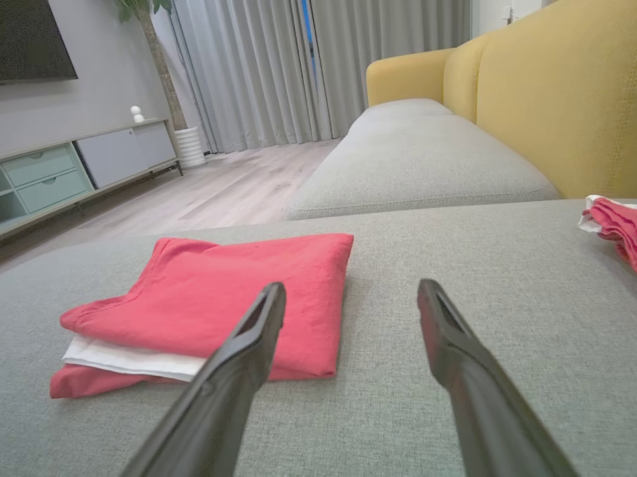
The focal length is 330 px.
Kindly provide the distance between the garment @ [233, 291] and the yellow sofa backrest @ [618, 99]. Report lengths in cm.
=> Approximately 61.1 cm.
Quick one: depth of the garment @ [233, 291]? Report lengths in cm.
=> Around 25.3 cm.
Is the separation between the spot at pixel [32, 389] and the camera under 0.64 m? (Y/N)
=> Y.
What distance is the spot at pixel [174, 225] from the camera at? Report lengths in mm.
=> The depth is 1825 mm.
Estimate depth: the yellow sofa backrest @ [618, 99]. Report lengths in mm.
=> Its depth is about 459 mm.
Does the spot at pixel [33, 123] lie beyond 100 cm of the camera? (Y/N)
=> Y.
